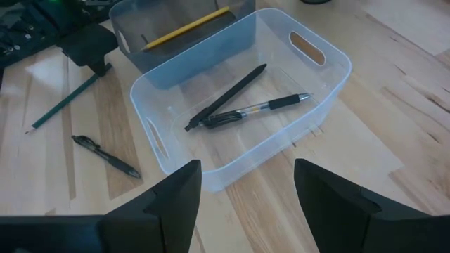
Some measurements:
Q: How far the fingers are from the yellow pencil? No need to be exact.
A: 365 mm
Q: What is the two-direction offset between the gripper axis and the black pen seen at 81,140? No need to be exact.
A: 216 mm left, 74 mm down
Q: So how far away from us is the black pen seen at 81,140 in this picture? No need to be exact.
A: 323 mm
